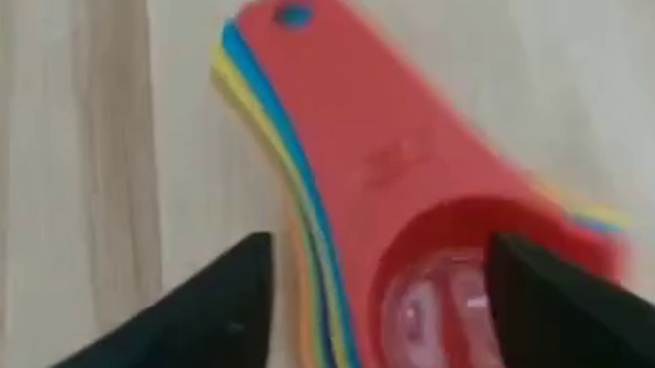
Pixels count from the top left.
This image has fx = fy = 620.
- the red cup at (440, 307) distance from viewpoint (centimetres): 13.4
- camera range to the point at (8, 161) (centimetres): 19.3
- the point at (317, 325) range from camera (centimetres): 13.3
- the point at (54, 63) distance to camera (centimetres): 20.5
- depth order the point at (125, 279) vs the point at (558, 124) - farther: point at (558, 124)
